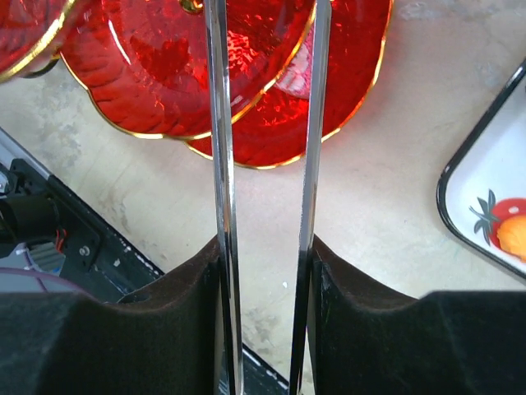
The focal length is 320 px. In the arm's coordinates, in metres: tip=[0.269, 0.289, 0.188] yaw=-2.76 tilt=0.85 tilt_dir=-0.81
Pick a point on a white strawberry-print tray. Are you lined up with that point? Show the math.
White strawberry-print tray: pixel (481, 192)
Where the gripper would land if lowered vertically: (339, 198)
Offset right in the image ≈ 0.116 m
Offset up in the image ≈ 0.010 m
Image right, in the arm's axes = (cos(yaw), sin(yaw)) = (cos(-2.76), sin(-2.76)) = (-0.928, -0.372)
Image up, in the arm's axes = (-sin(yaw), cos(yaw)) = (0.372, -0.928)
Move = offset right · image right + offset up · image up = 0.116 · (-0.928, -0.372) + 0.010 · (0.372, -0.928) = (-0.104, -0.052) m
Target = tip + move = (0.269, 0.289) + (-0.104, -0.052) = (0.165, 0.237) m
Distance to move = √((-0.104)² + (-0.052)²) = 0.116 m
Lined up (within 0.02 m)? 0.116 ≥ 0.02, so no
